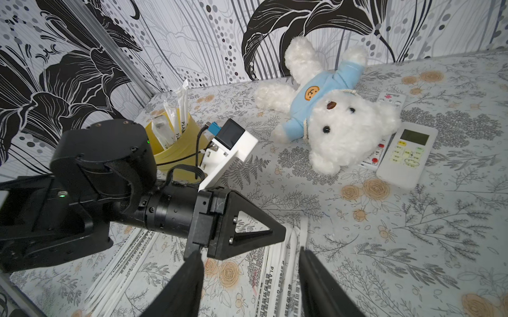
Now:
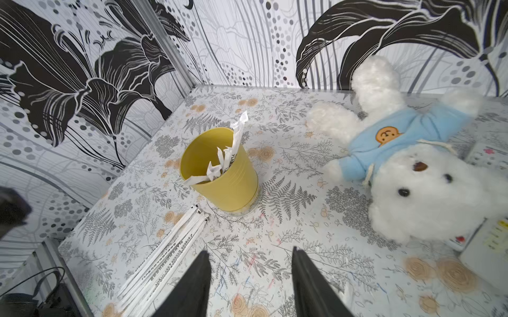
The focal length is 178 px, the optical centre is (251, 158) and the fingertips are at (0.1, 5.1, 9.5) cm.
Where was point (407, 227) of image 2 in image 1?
[334, 157]
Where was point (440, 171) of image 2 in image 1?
[345, 105]
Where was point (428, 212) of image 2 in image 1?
[343, 139]
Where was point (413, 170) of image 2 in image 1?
[327, 109]
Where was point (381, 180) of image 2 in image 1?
[311, 127]
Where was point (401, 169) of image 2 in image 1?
[320, 111]
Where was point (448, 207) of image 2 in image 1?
[355, 130]
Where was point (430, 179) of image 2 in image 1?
[340, 113]
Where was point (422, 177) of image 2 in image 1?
[334, 113]
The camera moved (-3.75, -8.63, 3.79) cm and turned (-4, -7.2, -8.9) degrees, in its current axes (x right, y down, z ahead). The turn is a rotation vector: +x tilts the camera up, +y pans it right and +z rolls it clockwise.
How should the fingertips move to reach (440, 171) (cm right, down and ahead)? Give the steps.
Same point in image 1: (345, 105)
Lens distortion: small, but non-square pixels can throw off triangulation
Depth by eye ≈ 21.8 cm
Right of the camera ≈ 23.2 cm
Down from the camera ≈ 1.4 cm
Offset = (right, down, depth) - fingertips = (23.2, 1.4, 21.8) - (0.1, 5.1, 9.5) = (23.1, -3.7, 12.3) cm
Between the fingers? no
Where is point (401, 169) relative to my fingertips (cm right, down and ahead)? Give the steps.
Same point in image 1: (320, 111)
Lens distortion: small, but non-square pixels can throw off triangulation
Depth by eye ≈ 24.1 cm
Right of the camera ≈ 20.4 cm
Down from the camera ≈ 1.3 cm
Offset = (right, down, depth) - fingertips = (20.4, 1.3, 24.1) - (0.1, 5.1, 9.5) = (20.3, -3.8, 14.6) cm
Between the fingers? no
